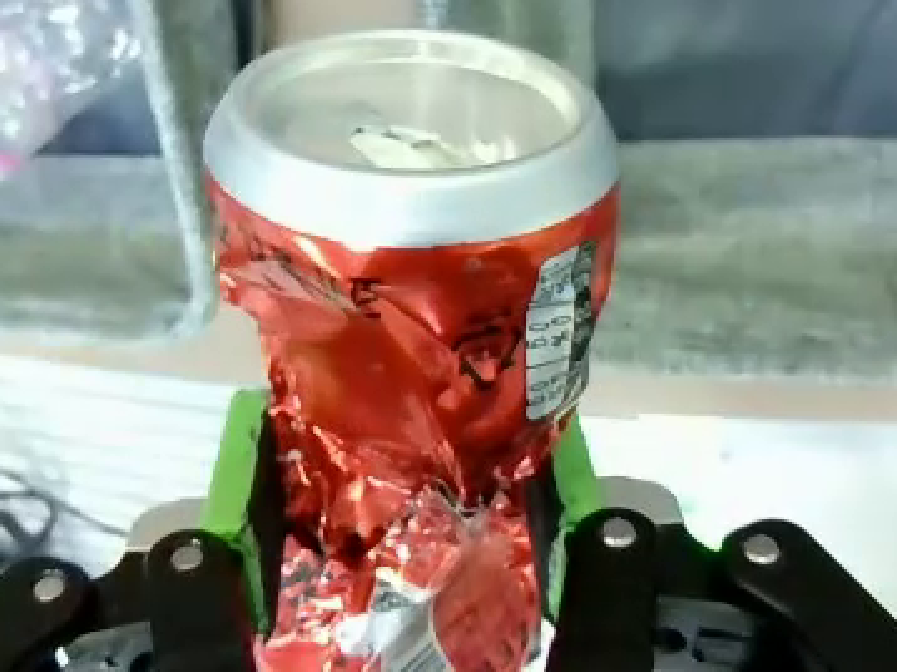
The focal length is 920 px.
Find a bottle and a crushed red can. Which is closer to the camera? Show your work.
Bottle: at (43, 41), depth ≈ 28.1 cm
Crushed red can: at (417, 181), depth ≈ 9.8 cm
Compare the depths: 9.8 < 28.1
Closer to the camera: crushed red can
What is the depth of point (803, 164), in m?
0.289
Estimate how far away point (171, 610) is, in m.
0.093
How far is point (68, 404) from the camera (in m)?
0.680
